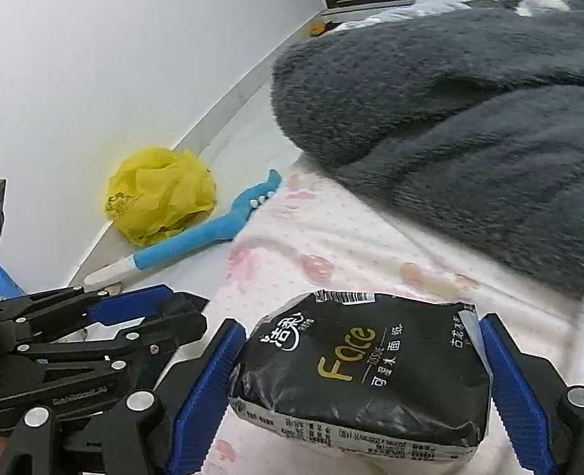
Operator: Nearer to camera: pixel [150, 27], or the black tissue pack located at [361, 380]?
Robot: the black tissue pack located at [361, 380]
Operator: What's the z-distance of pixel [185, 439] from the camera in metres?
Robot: It's 0.073 m away.
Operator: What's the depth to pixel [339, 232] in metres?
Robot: Roughly 0.276 m from the viewpoint.
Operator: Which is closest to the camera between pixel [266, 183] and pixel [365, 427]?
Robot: Pixel [365, 427] is the nearer one.
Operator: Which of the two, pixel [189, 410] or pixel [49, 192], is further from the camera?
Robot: Pixel [49, 192].
